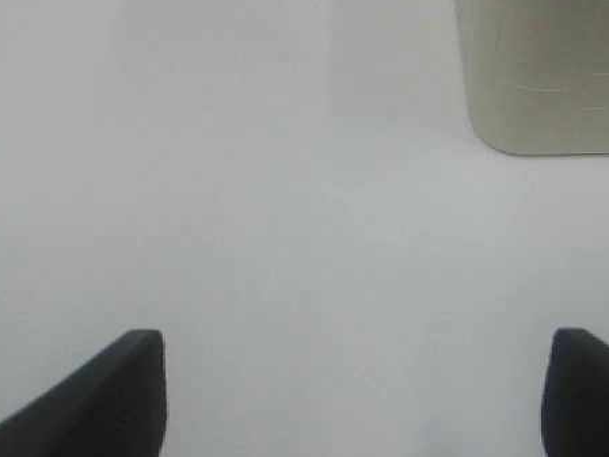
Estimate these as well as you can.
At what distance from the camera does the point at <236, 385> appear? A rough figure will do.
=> 34 cm.
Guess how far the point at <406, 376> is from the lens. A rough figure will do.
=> 34 cm.
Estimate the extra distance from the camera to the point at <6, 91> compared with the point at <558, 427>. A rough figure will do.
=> 34 cm.
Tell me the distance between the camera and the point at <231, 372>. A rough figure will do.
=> 34 cm.
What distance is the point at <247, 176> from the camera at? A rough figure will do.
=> 41 cm.
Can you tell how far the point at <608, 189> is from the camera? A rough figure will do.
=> 38 cm.
